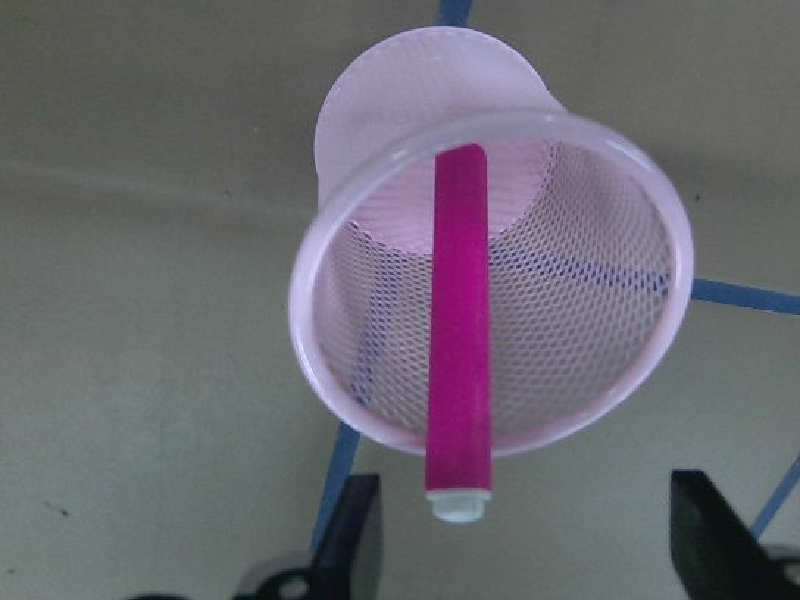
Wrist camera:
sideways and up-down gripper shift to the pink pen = Left by 0.02m, up by 0.04m
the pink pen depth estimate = 0.17m
